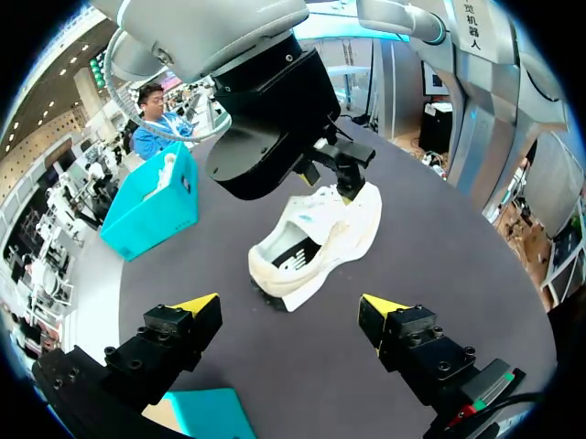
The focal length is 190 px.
The z-distance from the camera to pixel (342, 268) is 32.3 centimeters.
Measured point to point, pixel (391, 131) and pixel (372, 203) are 200.4 centimeters apart.
Of the two, pixel (406, 252) and pixel (370, 154), the farther is pixel (406, 252).
From the camera's viewpoint, the closer of pixel (391, 131) and pixel (372, 203) is pixel (372, 203).
